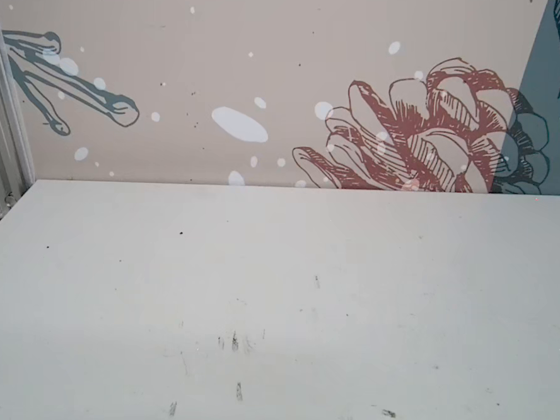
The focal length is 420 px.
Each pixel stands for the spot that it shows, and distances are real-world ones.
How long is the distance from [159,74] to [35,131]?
0.530ft

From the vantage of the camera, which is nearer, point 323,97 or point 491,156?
point 323,97

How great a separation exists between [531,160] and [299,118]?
0.252 metres

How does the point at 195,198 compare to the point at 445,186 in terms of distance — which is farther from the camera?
the point at 445,186

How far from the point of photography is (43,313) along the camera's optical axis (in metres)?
0.277

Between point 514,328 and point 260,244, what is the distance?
0.188m

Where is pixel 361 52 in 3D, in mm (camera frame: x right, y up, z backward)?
(76, 144, -460)

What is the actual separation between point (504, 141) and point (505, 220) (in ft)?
0.360

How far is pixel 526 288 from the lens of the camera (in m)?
0.352

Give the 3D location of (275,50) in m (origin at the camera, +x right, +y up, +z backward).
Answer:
(-0.008, 0.149, -0.452)

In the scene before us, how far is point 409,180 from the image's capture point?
1.701 feet

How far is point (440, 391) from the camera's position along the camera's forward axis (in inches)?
10.31

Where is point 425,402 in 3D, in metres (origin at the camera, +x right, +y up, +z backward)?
(0.081, -0.103, -0.255)

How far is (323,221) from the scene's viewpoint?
41.3cm

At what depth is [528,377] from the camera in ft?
0.914

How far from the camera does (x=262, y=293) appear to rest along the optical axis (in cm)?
32.0

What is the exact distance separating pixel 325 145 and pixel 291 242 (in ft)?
0.504

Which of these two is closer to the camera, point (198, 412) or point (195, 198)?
point (198, 412)

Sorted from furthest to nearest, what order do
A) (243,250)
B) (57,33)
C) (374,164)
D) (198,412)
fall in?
1. (374,164)
2. (57,33)
3. (243,250)
4. (198,412)

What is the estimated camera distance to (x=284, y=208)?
42.9cm

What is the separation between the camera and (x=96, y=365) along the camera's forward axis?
24.6 cm

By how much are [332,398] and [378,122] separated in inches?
12.40

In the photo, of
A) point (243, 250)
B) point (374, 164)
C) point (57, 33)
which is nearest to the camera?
point (243, 250)
